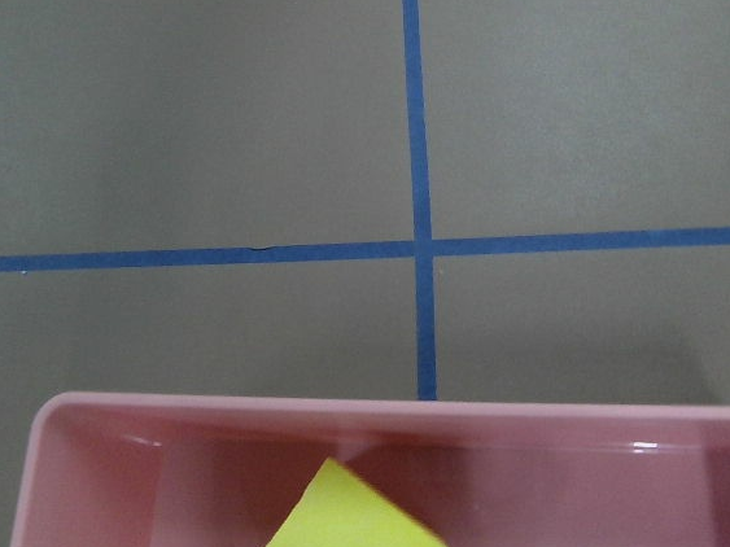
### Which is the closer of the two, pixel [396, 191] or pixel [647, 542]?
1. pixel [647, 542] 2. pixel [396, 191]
1.

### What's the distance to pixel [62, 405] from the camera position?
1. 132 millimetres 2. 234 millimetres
2.

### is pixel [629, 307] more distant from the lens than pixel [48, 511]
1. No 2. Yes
2.

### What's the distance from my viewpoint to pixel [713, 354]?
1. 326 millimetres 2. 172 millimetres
1.

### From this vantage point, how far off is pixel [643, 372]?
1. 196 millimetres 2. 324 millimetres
2.

